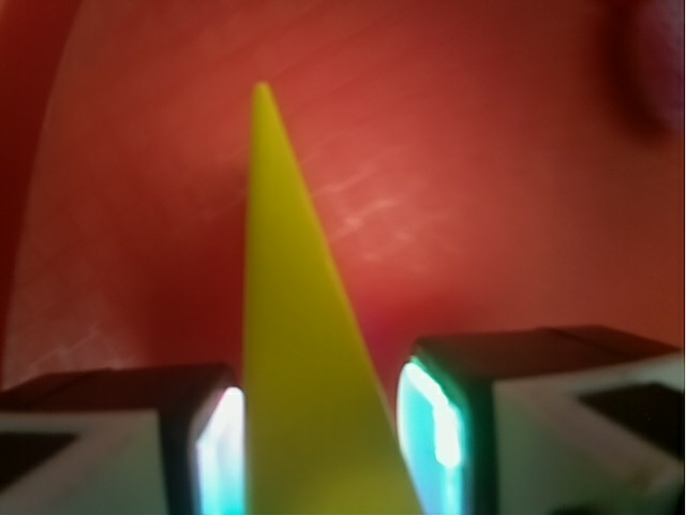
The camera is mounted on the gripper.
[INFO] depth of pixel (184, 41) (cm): 6.7
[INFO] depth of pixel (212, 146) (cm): 7.1
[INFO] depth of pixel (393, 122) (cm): 7.5
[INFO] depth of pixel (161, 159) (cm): 7.0
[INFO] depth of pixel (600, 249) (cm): 8.5
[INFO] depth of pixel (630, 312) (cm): 8.9
